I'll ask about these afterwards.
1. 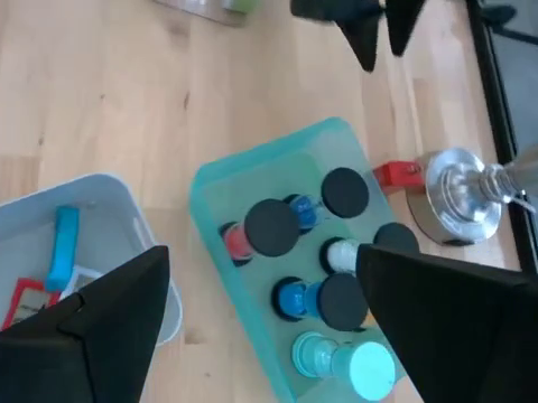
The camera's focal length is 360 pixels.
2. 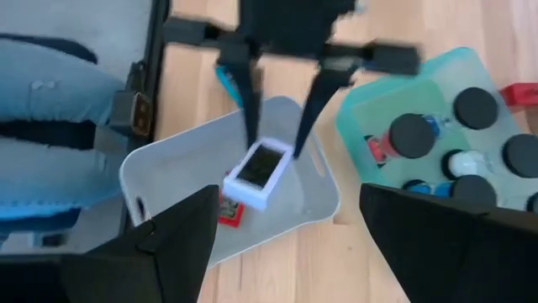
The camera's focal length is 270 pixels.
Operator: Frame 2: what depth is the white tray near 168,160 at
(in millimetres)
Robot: 341 millimetres
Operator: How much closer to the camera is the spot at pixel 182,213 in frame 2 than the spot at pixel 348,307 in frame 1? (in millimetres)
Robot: 225 millimetres
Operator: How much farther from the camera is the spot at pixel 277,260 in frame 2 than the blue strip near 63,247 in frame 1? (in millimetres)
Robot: 63 millimetres
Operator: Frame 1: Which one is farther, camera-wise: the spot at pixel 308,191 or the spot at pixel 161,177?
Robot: The spot at pixel 308,191
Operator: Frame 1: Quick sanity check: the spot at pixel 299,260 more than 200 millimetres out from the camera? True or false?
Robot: True
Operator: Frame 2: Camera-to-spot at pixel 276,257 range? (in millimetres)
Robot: 340 millimetres
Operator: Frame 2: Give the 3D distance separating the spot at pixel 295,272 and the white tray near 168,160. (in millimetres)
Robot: 211 millimetres
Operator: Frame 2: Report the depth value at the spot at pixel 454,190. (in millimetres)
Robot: 267 millimetres
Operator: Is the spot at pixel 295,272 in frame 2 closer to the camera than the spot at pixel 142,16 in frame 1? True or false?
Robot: True
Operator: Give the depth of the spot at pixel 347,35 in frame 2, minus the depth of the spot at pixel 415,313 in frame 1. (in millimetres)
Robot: 318 millimetres
